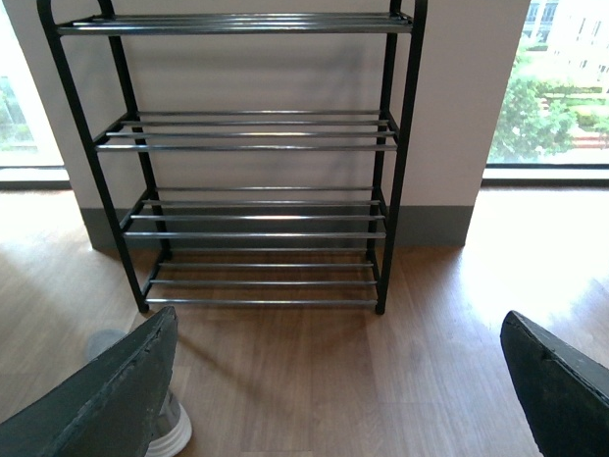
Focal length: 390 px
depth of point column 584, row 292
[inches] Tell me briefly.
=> The depth is 33.1 inches.
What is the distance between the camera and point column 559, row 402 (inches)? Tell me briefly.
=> It's 3.0 inches away.
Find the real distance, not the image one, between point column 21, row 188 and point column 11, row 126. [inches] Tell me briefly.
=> roughly 7.7 inches
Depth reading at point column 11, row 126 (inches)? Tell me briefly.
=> Point column 11, row 126 sits about 48.1 inches away.
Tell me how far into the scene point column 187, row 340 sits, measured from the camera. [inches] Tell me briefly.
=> It's roughly 28.8 inches from the lens.
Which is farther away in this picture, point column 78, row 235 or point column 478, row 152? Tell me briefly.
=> Farther: point column 78, row 235
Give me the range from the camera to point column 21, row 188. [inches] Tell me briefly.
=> The depth is 49.0 inches.
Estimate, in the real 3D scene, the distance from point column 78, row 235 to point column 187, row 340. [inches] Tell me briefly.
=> roughly 20.8 inches
